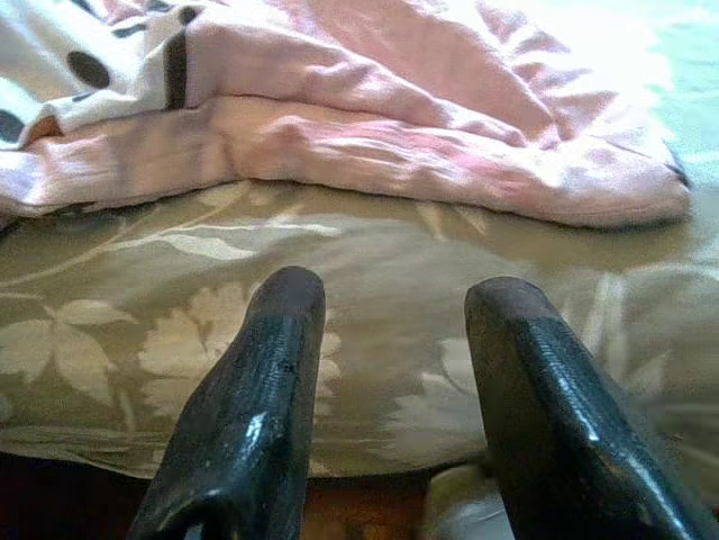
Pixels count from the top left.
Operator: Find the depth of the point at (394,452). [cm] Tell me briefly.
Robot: 26.6 cm or so.
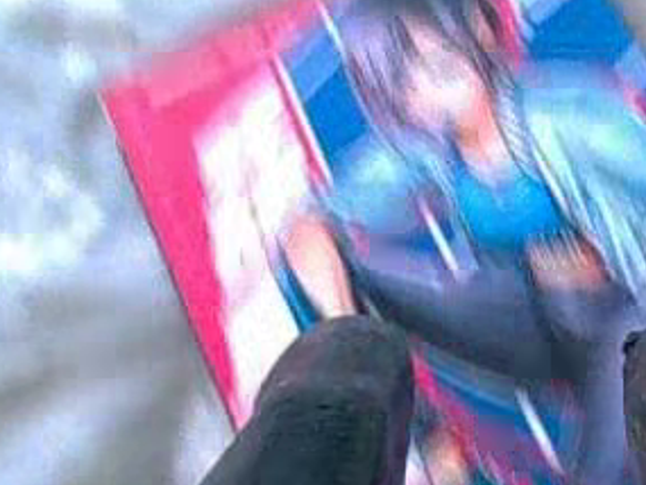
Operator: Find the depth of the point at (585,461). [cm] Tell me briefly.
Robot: 21.6 cm or so.
